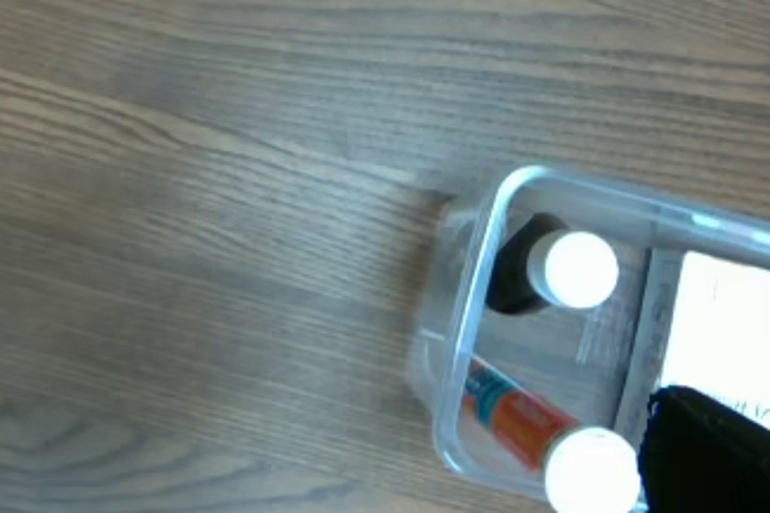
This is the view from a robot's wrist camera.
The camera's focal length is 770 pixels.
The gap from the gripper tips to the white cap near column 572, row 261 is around 23.3 centimeters.
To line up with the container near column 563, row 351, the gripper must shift right.
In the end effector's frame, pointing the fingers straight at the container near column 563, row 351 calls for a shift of 15.5 centimeters right and 20.9 centimeters down.
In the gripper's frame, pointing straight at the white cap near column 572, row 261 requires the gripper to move down.
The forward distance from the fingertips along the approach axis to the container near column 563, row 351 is 25.0 centimeters.
